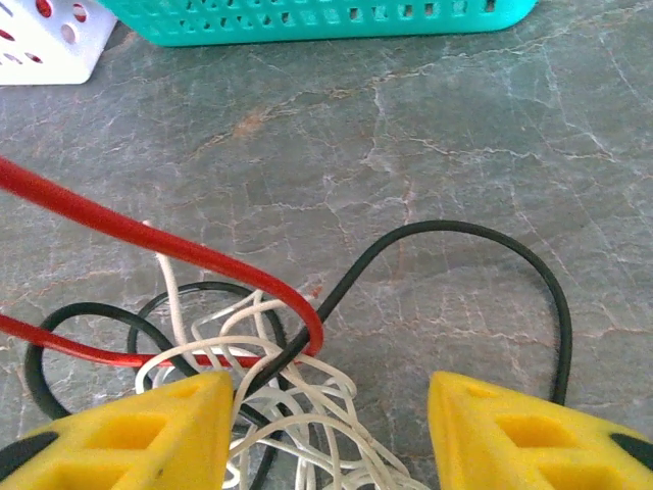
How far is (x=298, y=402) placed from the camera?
5.18 inches

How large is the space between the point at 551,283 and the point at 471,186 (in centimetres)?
4.4

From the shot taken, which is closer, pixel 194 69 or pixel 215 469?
pixel 215 469

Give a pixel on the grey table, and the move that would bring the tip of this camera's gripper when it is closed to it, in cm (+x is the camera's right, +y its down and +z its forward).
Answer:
(459, 153), offset (5.0, -7.0, 6.3)

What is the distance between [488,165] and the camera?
0.151m

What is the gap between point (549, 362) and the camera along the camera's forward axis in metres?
0.123

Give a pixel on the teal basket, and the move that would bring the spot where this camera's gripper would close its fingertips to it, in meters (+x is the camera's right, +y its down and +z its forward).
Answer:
(305, 15), offset (-0.011, -0.134, 0.080)

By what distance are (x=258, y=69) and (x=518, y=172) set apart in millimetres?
131

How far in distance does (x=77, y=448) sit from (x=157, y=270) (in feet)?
0.381

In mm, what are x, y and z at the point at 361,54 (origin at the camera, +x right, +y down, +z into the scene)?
(15, -87, 186)

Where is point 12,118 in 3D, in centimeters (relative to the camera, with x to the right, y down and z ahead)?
(-18.5, -7.1, 23.0)

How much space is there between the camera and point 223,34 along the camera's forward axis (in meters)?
0.194

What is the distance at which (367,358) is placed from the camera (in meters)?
0.136

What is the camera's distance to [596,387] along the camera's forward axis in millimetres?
118

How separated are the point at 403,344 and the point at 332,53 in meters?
0.139

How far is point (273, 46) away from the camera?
20.1 centimetres

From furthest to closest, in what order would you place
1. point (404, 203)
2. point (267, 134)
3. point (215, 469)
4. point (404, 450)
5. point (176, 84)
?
point (176, 84)
point (267, 134)
point (404, 203)
point (404, 450)
point (215, 469)

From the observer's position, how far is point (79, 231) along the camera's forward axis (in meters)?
0.187

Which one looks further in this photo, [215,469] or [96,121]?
[96,121]
